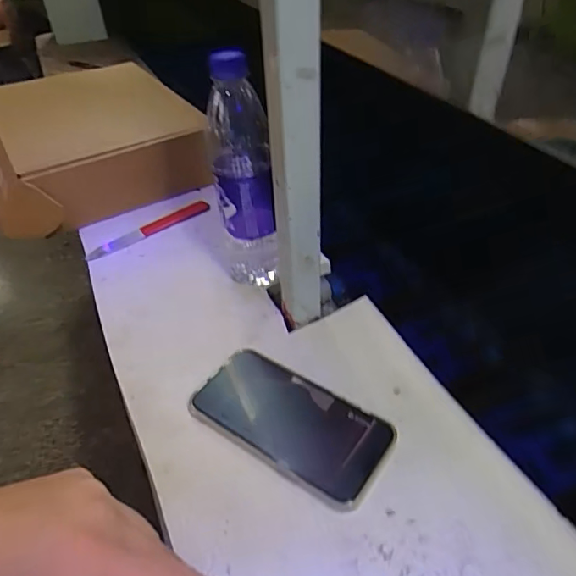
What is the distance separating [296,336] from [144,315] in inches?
6.56

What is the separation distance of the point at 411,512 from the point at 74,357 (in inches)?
50.56

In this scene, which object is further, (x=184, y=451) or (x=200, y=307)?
(x=200, y=307)

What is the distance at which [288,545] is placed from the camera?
340 millimetres

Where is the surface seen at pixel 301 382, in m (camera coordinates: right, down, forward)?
(0.012, 0.083, 0.433)

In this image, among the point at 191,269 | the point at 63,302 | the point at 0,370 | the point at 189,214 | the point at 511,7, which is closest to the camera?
the point at 511,7

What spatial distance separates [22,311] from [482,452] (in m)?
1.601

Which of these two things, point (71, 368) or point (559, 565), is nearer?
point (559, 565)

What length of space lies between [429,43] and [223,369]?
0.360 m

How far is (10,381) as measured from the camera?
1.356 metres

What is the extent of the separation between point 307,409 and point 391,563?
0.422 ft

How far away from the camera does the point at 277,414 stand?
1.347ft

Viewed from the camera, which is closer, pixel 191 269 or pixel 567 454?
pixel 567 454

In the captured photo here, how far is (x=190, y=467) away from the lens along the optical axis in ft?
1.268

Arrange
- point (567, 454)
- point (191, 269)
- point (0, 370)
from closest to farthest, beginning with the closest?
point (567, 454), point (191, 269), point (0, 370)

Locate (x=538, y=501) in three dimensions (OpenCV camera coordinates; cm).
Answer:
(17.8, 15.2, 35.1)

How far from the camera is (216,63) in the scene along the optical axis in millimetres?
415

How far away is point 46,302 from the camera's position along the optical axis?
5.340 ft

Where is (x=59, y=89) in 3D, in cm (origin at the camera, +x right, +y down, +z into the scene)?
(-38.1, -33.1, 82.6)

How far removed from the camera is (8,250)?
77.32 inches

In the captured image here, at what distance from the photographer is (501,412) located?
1.563 feet

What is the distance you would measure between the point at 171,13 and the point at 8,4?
4.314 ft

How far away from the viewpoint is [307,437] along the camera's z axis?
1.281 ft
